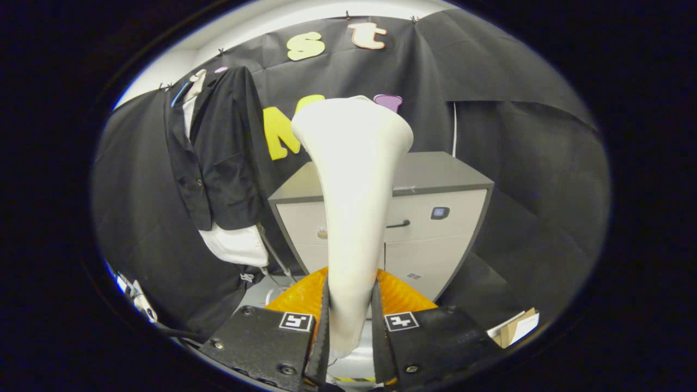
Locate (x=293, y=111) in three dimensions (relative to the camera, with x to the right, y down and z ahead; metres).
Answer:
(-0.290, -0.482, 0.716)

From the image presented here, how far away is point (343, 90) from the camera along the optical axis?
2.222 ft

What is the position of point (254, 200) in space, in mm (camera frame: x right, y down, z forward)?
(-293, 7, 462)

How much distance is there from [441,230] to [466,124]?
60.5cm

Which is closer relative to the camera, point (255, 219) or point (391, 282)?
point (391, 282)

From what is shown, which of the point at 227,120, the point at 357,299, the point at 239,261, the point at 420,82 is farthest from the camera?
the point at 420,82

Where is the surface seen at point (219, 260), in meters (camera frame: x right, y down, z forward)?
(-1.142, 0.609, 1.060)

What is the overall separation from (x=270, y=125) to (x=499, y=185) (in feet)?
3.507

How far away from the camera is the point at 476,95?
1.404ft

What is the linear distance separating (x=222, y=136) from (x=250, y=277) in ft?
4.239

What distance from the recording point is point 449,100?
0.624 metres

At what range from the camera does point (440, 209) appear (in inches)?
14.00

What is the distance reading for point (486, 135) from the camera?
505mm

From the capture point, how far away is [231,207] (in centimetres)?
43.1

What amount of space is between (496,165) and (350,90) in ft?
2.433

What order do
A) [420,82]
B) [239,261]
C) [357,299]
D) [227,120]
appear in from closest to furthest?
1. [357,299]
2. [227,120]
3. [239,261]
4. [420,82]

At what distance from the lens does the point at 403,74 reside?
621mm

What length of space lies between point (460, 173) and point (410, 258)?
0.958 ft

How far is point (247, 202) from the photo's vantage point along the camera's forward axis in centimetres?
44.5

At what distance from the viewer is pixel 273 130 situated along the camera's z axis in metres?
0.747

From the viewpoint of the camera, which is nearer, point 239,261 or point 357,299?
point 357,299

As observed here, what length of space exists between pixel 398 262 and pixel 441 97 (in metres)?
0.869

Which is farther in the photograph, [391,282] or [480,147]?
[480,147]
